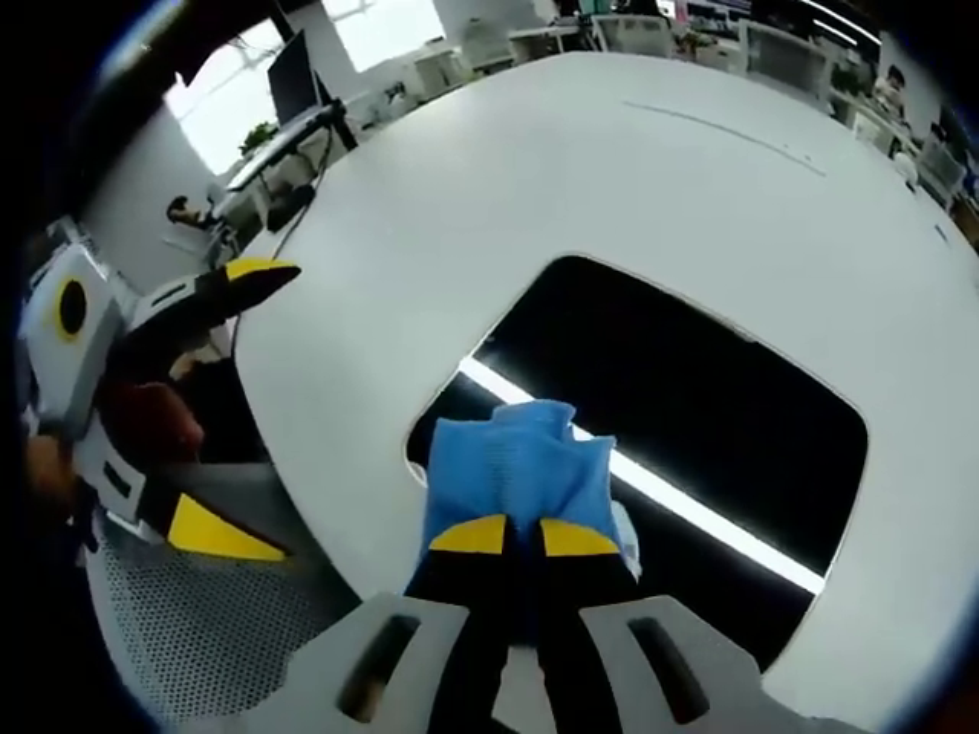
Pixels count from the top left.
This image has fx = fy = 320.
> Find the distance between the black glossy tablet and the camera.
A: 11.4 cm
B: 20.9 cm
A: 11.4 cm
